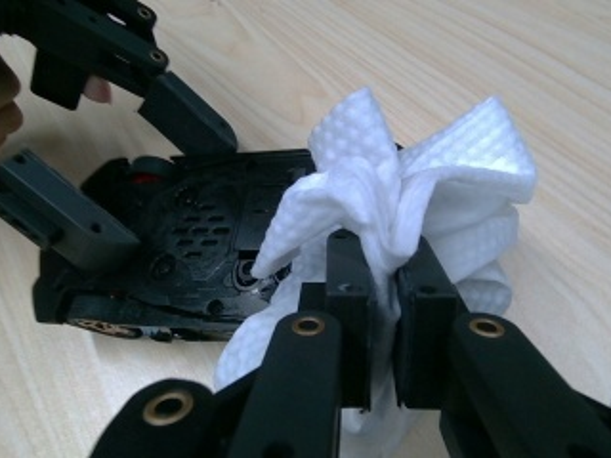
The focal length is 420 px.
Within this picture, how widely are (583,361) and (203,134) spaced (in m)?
0.16

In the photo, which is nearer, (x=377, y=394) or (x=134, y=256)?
(x=377, y=394)

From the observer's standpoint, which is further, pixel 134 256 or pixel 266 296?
pixel 134 256

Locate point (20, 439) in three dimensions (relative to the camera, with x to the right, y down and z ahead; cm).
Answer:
(-9.4, 7.0, 14.3)

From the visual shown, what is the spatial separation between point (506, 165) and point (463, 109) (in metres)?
0.12

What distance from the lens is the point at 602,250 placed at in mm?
150

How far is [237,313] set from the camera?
0.11 m

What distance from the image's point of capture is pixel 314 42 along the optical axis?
25.1 centimetres

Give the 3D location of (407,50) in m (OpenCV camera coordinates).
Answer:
(0.059, -0.103, 0.235)

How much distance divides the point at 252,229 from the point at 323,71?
13.8 cm

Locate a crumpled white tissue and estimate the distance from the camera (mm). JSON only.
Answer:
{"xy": [424, 182], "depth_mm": 91}

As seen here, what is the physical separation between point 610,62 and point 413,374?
0.23 m

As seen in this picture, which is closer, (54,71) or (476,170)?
(476,170)

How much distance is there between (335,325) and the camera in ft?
0.22

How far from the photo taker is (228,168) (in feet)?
0.53

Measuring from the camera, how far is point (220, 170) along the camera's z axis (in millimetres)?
160

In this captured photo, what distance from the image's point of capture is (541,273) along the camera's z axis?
148 millimetres

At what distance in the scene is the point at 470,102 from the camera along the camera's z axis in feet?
0.67
